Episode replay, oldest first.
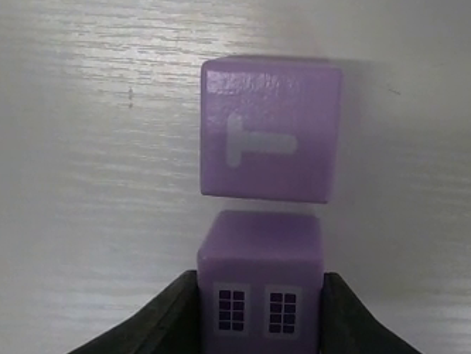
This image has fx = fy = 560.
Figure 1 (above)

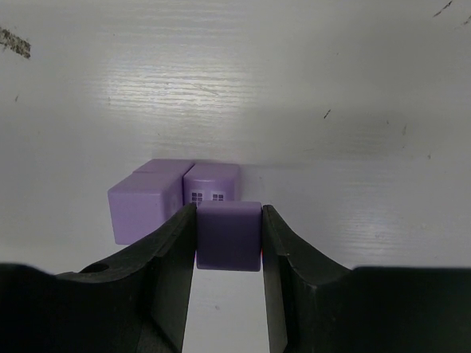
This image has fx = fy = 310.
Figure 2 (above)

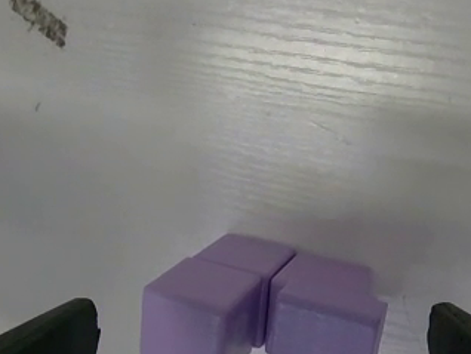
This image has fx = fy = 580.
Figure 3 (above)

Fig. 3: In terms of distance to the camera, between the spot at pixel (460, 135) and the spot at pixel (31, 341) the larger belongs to the spot at pixel (460, 135).
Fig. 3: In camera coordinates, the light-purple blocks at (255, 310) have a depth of 7.5 inches.
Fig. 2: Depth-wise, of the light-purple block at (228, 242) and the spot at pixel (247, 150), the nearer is the light-purple block at (228, 242).
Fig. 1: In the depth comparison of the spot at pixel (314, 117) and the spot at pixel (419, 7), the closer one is the spot at pixel (314, 117).
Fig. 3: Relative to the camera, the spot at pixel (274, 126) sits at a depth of 8.5 inches.
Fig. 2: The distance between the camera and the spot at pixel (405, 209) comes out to 7.8 inches.
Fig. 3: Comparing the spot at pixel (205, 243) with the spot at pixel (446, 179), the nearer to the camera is the spot at pixel (446, 179).
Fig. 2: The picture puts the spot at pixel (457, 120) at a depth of 7.0 inches.
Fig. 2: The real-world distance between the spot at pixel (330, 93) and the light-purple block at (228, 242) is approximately 4.3 inches.
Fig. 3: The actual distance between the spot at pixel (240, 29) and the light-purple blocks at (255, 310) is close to 3.9 inches.
